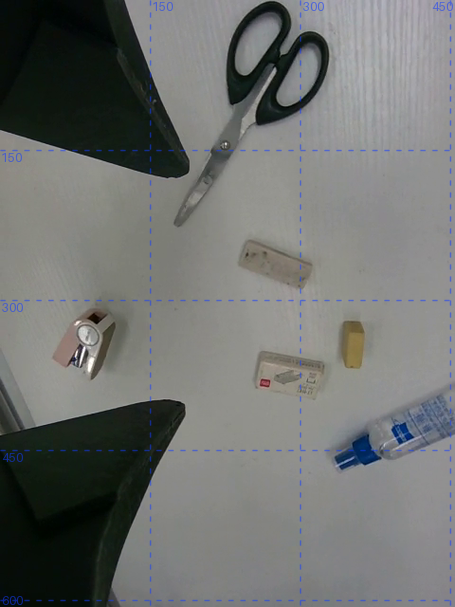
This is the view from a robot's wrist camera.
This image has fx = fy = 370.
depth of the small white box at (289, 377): 31.2 cm.
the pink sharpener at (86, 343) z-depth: 31.9 cm.
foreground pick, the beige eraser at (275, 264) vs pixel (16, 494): Pixel (16, 494).
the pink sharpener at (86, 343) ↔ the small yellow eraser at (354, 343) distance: 22.1 cm.
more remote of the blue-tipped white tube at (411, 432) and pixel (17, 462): The blue-tipped white tube at (411, 432).
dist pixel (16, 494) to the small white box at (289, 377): 25.6 cm.
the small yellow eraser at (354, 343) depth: 28.5 cm.
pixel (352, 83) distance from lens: 23.8 cm.
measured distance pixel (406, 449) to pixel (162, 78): 34.2 cm.
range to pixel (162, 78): 25.4 cm.
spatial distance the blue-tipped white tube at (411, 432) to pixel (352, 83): 26.6 cm.
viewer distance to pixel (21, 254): 32.5 cm.
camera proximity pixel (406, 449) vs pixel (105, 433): Pixel (105, 433).
